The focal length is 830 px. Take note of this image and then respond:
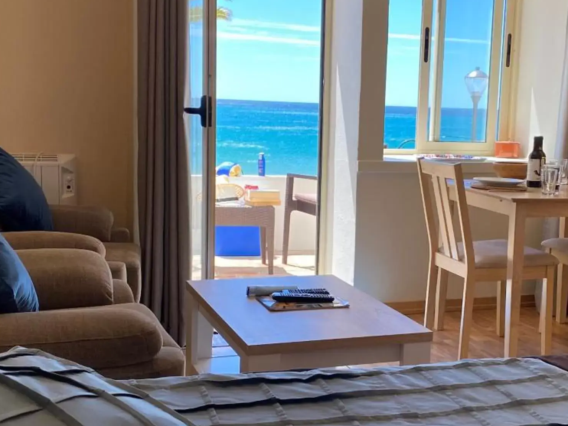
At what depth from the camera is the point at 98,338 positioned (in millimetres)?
2073

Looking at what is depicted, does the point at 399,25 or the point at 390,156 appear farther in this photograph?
the point at 399,25

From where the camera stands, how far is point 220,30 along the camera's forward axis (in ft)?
33.2

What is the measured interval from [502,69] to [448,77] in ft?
1.21

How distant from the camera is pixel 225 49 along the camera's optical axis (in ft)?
36.1

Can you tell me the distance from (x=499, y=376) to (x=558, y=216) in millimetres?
1891

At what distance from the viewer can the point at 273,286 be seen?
9.69 ft

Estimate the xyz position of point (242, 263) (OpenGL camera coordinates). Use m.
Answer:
(-0.31, -0.39, -6.38)

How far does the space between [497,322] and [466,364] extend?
8.46 feet

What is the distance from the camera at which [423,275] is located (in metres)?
4.63

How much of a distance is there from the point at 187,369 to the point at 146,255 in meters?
0.84

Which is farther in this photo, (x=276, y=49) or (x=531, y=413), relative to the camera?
(x=276, y=49)

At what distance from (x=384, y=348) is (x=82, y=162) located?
2.46 metres

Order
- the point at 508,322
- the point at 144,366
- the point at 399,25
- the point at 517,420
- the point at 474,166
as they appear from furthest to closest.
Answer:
the point at 399,25 > the point at 474,166 > the point at 508,322 > the point at 144,366 > the point at 517,420

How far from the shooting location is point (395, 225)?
4550mm

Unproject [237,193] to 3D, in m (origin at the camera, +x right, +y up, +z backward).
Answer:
(-0.30, 0.12, -5.45)

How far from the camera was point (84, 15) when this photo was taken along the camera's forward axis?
426 centimetres

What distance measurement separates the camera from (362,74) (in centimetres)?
436

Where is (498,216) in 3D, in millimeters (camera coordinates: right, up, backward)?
(1239, -18, -4712)

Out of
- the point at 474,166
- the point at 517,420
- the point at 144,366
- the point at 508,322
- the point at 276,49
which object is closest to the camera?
the point at 517,420

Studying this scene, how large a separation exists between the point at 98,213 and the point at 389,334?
1862 mm

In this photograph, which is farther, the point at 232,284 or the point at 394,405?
the point at 232,284

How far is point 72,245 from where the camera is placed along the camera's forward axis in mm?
3080
